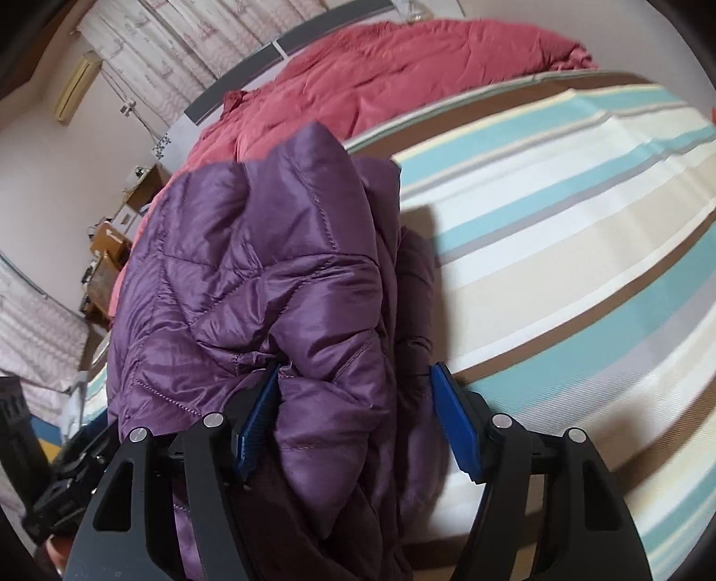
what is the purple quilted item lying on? It's lying on the bed with the striped sheet.
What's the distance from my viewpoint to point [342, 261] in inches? 4.0in
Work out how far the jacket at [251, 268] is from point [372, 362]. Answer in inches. 2.7in
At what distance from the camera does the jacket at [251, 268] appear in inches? 4.6in
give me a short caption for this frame A gripper reaches toward a folded purple quilted garment on a striped bed.
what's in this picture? A wide-angle view of a bedroom where a two-fingered black gripper with blue pads is at a purple puffy garment on a bed with a striped sheet, with a red quilted cover and patterned curtains behind.
